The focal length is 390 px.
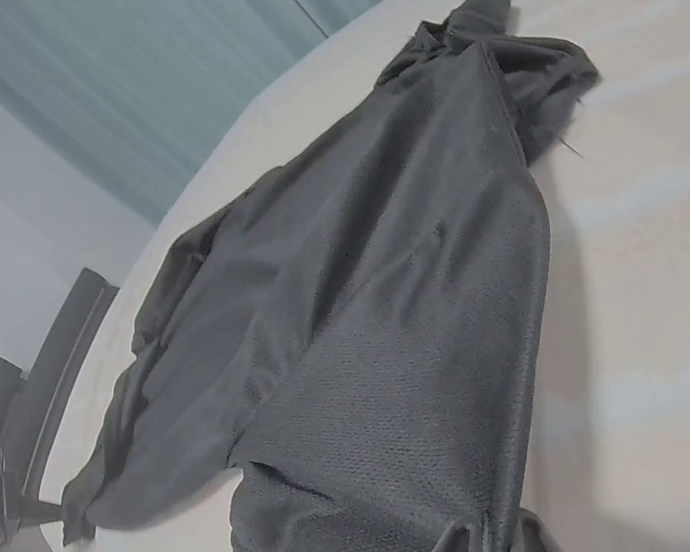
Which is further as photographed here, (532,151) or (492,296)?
(532,151)

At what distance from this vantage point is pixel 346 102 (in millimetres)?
442

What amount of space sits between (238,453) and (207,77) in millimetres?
1888

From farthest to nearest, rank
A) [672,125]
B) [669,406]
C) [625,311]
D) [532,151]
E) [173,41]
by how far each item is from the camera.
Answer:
[173,41], [532,151], [672,125], [625,311], [669,406]

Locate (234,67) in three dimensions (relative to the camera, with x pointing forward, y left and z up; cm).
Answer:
(164.7, 51.2, 87.5)

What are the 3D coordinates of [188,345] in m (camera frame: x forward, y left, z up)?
(0.325, 0.129, -0.053)

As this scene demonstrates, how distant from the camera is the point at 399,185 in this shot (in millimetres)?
183

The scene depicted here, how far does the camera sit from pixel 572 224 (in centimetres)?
12.6

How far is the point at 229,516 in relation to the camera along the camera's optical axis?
173 millimetres

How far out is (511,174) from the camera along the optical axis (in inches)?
5.33

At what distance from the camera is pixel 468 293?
12.4cm

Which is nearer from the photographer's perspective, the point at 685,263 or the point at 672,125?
the point at 685,263

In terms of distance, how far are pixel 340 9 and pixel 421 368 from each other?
161.2 centimetres

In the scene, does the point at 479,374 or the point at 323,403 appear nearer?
the point at 479,374

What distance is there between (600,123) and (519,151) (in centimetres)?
4.7

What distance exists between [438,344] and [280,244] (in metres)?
0.19

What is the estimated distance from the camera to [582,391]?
91 millimetres

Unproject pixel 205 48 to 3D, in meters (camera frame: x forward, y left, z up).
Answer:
(1.604, 0.639, 0.944)

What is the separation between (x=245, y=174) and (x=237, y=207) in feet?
0.66

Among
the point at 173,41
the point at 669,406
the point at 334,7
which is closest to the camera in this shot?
the point at 669,406

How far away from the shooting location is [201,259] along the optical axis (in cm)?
43.2

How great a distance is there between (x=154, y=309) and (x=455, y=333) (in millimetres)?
393

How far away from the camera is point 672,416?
0.07m
